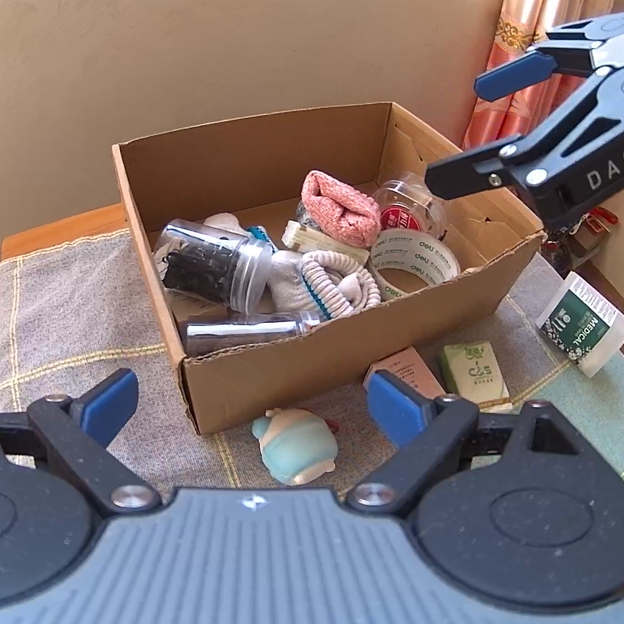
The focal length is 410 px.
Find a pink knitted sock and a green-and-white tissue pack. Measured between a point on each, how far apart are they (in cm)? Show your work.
Pink knitted sock: pixel (348, 215), depth ~ 29.7 cm
Green-and-white tissue pack: pixel (582, 323), depth ~ 27.5 cm
Gap across the image ~ 23.4 cm
Depth gap = 29.7 - 27.5 = 2.2 cm
Total distance = sqrt(gap across the image**2 + depth gap**2) = sqrt(23.4**2 + 2.2**2) = 23.5 cm
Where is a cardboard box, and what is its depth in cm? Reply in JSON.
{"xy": [247, 166], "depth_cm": 38.2}
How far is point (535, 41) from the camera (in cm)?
57.9
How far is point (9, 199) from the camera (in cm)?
58.2
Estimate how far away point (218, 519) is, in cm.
5.2
